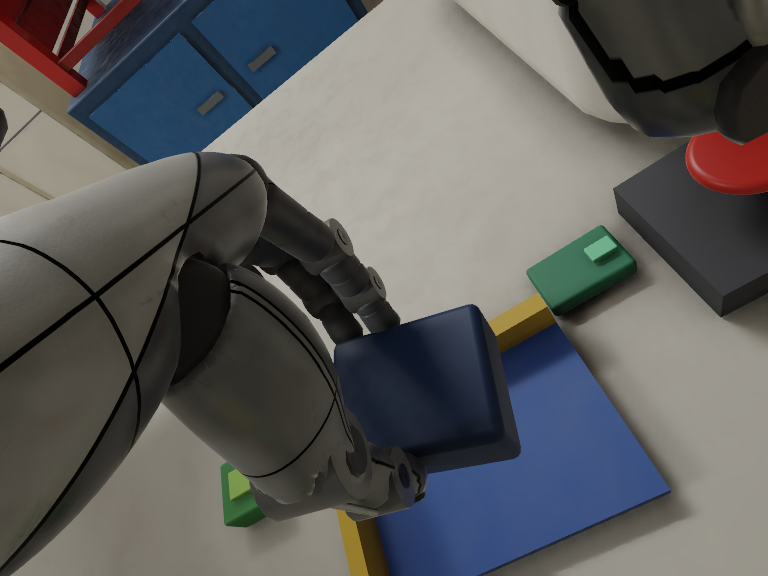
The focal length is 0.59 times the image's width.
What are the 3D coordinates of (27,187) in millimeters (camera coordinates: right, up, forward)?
(-2168, 611, 2792)

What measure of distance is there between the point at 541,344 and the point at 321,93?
19.35 inches

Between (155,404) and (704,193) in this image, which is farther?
(704,193)

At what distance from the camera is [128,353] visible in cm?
6.4

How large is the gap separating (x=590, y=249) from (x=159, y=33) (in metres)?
1.89

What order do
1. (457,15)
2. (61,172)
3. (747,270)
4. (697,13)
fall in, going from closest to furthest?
(697,13) < (747,270) < (457,15) < (61,172)

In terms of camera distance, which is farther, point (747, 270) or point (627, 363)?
point (627, 363)

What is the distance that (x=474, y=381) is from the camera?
0.545 ft

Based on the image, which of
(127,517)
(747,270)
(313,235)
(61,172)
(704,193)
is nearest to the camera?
(313,235)

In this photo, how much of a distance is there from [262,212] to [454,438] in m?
0.10

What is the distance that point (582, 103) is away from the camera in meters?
0.34

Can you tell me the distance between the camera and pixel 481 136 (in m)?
0.44

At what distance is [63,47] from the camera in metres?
1.85

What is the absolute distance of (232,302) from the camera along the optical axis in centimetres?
8.4

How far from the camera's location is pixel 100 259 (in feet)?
0.22

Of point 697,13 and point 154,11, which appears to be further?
point 154,11

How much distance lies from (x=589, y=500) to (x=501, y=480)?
50 millimetres

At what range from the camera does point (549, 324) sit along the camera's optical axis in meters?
0.31

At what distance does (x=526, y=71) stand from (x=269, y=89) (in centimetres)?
170.5

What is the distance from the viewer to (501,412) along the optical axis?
0.16 meters

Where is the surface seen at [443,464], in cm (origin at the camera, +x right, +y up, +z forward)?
(2.3, -6.7, 17.4)

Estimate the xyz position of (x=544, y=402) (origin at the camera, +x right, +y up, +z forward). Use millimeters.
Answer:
(101, -72, 290)

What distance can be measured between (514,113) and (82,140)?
301.0 cm
